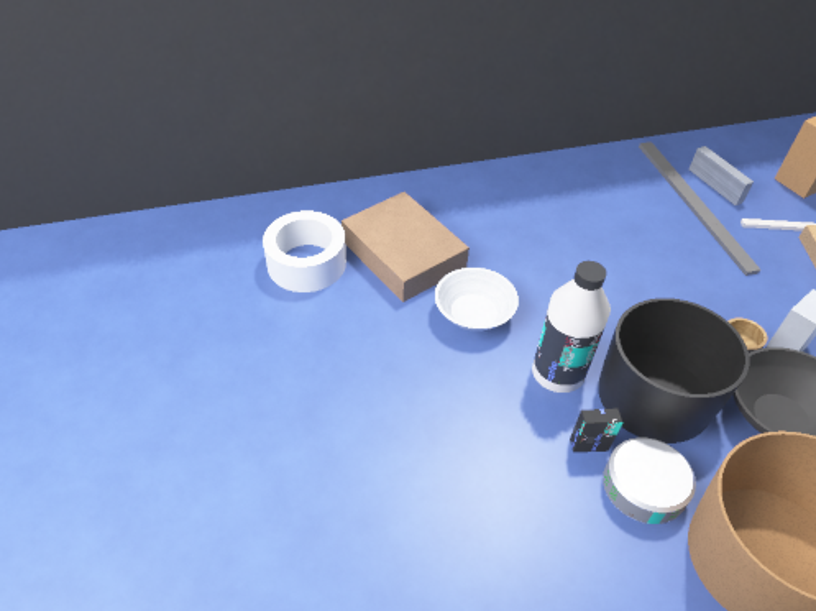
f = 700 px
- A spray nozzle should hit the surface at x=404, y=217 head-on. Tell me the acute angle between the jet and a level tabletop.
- 90 deg
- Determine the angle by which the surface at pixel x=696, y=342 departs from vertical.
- 3 deg
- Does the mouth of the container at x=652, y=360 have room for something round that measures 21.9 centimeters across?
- no
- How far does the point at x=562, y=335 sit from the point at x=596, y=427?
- 10.2 centimeters
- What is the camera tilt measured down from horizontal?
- 48 deg
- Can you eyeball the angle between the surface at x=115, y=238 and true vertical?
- 90 deg
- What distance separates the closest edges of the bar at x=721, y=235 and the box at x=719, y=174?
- 2.6 centimeters
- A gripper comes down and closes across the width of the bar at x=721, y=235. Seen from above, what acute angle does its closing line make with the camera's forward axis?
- 74 deg
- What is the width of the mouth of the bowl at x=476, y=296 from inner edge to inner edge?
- 9.5 centimeters
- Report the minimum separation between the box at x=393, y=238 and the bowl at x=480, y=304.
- 1.6 centimeters
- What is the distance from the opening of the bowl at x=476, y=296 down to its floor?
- 2.7 centimeters
